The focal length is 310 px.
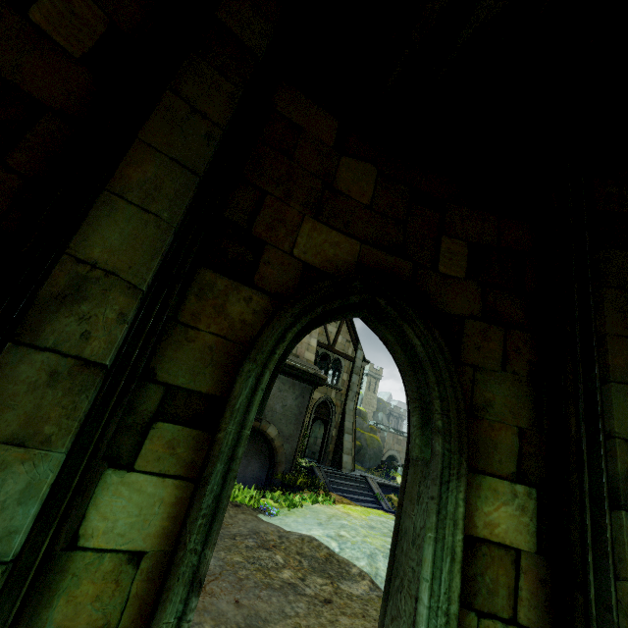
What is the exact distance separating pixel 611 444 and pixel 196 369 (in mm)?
2684

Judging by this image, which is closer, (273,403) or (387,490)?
(273,403)

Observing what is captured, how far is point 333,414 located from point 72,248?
1858cm

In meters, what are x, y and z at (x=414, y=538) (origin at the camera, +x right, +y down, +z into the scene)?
(0.75, 1.68, 2.35)

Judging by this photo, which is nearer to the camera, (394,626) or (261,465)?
(394,626)

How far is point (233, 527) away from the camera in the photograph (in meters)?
7.82

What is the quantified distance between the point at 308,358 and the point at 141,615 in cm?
1356

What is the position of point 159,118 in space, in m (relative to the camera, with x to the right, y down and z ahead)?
(-0.83, -1.05, 1.69)

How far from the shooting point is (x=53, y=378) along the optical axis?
127cm

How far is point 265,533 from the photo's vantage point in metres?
7.83

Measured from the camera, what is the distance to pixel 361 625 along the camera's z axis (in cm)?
510

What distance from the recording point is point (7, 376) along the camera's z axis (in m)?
1.20

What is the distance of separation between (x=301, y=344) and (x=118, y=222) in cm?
1370

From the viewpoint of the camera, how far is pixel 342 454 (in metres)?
17.7

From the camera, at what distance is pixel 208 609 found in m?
4.48

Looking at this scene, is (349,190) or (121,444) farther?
(349,190)

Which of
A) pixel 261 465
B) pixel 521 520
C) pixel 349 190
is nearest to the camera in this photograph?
pixel 521 520

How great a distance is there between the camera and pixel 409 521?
2.49 m

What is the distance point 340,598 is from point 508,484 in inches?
215

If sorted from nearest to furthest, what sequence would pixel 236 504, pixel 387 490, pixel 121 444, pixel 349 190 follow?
pixel 121 444
pixel 349 190
pixel 236 504
pixel 387 490

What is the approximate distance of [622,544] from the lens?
181 centimetres

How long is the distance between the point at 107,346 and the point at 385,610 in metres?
2.84

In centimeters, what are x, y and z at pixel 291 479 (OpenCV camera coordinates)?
(-85, 640, 1215)
